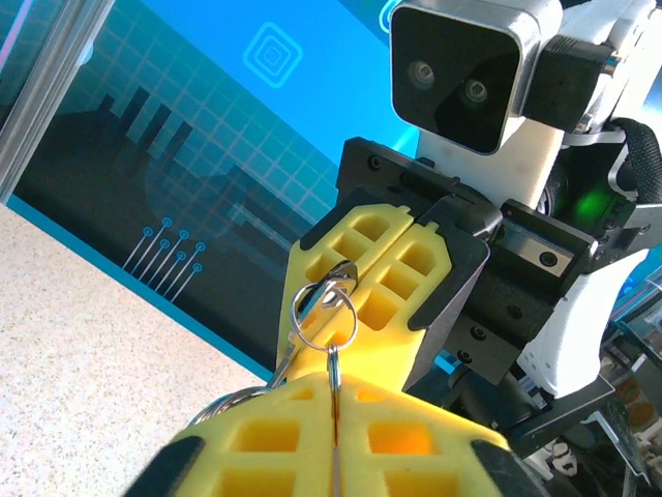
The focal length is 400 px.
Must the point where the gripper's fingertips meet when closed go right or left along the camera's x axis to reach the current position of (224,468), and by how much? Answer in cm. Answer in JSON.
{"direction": "left", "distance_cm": 1.6}

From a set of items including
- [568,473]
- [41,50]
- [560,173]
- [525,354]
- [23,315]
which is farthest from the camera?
[568,473]

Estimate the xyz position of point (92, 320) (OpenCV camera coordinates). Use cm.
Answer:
(-37.0, 11.3, 62.0)

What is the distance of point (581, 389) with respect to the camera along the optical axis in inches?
14.89

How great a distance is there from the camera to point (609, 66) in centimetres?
10.4

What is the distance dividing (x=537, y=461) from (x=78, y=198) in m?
1.49

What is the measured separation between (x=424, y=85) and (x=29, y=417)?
0.56 m

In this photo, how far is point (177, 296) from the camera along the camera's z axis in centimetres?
78.5

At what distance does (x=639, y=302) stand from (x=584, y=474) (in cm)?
252.6

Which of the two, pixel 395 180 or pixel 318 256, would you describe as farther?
pixel 395 180

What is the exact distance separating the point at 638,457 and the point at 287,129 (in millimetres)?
840

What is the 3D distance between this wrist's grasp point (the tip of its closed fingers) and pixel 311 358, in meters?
0.02

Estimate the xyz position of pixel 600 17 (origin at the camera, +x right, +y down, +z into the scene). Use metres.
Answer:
(0.077, -0.066, 0.114)

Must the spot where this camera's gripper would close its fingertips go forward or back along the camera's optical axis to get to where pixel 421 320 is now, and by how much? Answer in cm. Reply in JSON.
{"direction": "forward", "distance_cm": 2.2}

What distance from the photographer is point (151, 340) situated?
2.198 feet

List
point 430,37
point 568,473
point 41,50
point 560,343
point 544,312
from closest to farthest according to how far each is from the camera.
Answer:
point 430,37
point 544,312
point 560,343
point 41,50
point 568,473

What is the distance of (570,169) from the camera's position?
219mm

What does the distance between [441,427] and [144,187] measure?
29.40 inches

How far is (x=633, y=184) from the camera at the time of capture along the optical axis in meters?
0.21

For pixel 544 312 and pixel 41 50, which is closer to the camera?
pixel 544 312

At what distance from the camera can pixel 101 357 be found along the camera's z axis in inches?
22.93

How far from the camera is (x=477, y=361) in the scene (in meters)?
0.17

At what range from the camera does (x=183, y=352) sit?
700 mm

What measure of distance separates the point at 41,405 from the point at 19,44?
1.618ft

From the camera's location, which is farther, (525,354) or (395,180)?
(525,354)

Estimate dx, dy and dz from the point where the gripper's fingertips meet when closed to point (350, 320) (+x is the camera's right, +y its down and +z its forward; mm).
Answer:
(4, -13, 24)

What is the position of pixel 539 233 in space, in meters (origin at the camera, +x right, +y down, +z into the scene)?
(0.077, -0.005, 0.147)
